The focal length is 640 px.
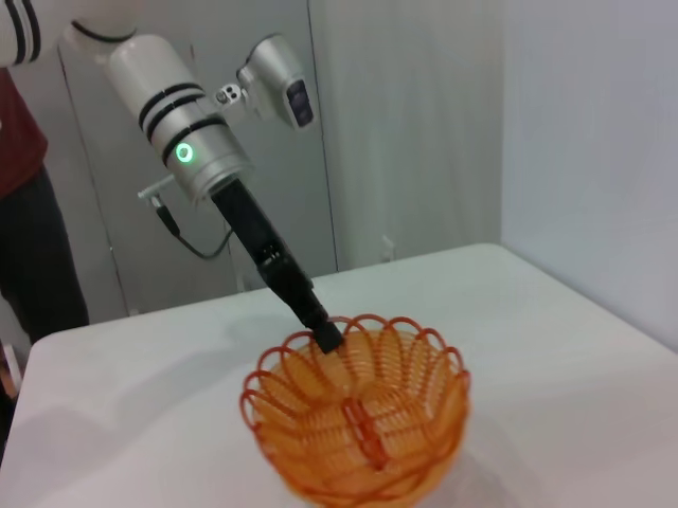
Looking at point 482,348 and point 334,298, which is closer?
point 482,348

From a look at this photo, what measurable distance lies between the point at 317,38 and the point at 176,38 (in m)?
0.424

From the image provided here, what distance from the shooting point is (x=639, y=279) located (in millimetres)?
652

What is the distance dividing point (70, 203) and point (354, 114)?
0.921 m

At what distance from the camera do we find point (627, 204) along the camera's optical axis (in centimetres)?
64.3

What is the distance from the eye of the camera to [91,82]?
187.7cm

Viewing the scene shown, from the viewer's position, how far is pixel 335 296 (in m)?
0.783

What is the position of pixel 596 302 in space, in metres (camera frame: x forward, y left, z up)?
(0.722, -0.280, -0.051)

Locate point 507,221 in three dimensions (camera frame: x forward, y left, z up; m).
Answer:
(0.859, -0.216, 0.047)

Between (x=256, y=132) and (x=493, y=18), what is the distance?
1.140m

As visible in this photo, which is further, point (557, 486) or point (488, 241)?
point (488, 241)

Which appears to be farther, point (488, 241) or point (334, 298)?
point (488, 241)

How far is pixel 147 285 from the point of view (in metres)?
2.170

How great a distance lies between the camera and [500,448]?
51.7cm

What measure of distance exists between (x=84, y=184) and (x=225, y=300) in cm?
138.4

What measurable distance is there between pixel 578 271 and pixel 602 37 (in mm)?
255

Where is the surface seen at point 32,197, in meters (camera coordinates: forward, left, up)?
(1.232, 0.597, 0.113)

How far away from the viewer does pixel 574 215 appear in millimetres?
725

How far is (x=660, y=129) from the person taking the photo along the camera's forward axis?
0.585m

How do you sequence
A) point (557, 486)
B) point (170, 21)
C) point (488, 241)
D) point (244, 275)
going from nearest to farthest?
point (557, 486) < point (488, 241) < point (170, 21) < point (244, 275)

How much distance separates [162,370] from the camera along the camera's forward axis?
2.149ft

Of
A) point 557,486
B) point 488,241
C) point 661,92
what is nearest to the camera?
point 557,486

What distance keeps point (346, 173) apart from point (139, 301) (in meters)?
0.833
